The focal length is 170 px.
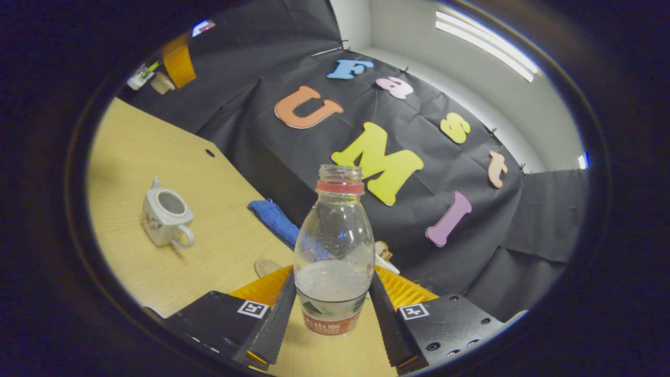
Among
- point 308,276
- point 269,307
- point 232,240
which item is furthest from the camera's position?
point 232,240

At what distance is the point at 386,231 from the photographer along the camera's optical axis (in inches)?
26.96

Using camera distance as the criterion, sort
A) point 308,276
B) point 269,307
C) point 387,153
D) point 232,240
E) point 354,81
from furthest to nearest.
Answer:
point 354,81, point 387,153, point 232,240, point 308,276, point 269,307

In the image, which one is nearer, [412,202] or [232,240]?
[232,240]

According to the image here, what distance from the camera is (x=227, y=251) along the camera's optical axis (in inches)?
10.26

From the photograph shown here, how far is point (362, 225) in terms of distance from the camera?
0.363 ft

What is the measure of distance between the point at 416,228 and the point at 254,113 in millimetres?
1082

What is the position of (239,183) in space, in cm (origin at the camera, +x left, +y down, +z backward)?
(42.2, -4.6, -63.7)

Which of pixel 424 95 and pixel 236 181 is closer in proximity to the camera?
pixel 236 181

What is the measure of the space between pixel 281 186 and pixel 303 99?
0.581m

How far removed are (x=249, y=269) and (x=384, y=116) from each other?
0.935 meters

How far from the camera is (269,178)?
2.428 feet

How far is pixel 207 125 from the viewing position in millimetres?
774

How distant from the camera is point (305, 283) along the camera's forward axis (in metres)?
0.101

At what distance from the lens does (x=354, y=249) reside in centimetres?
10.2

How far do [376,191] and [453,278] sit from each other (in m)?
0.653

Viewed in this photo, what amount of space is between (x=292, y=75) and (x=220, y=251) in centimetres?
116.3

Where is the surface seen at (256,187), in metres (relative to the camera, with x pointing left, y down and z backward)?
(0.391, -0.025, -0.744)

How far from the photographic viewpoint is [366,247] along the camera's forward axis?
4.20 inches

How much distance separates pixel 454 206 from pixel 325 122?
799mm

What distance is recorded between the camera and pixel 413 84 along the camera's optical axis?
87.6 cm

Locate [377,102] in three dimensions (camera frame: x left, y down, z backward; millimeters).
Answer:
(-232, -588, -824)

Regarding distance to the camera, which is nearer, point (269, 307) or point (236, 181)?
point (269, 307)
